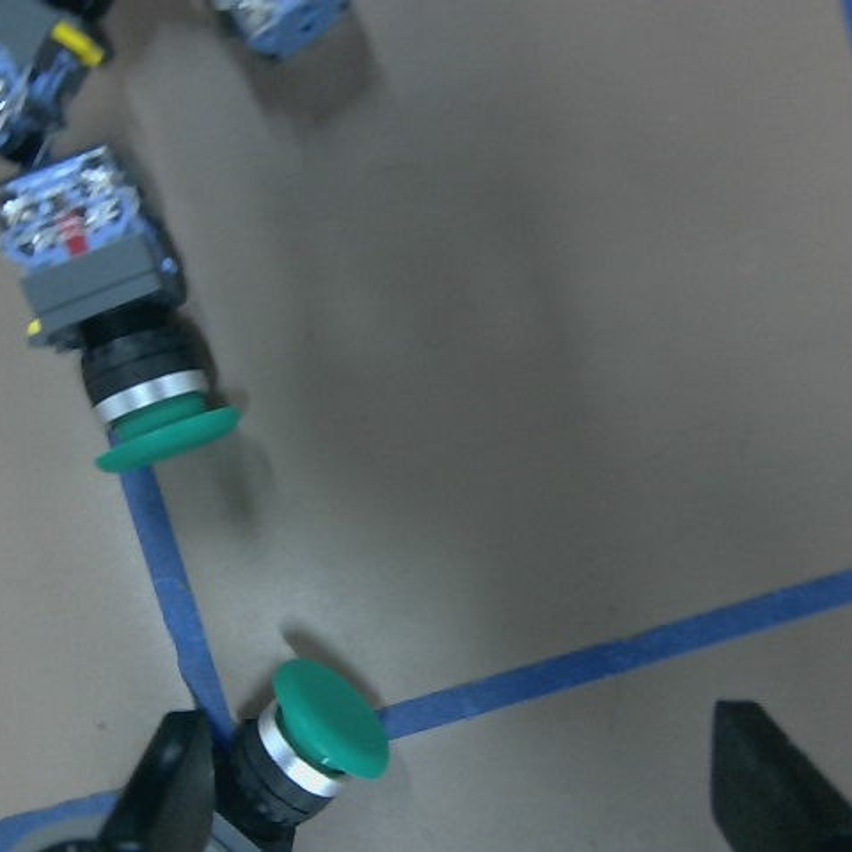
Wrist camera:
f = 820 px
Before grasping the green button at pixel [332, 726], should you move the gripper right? no
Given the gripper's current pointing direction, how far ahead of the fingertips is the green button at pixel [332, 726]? approx. 1.7 inches
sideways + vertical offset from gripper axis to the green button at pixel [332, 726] 1.1 inches to the left; 0.9 inches down
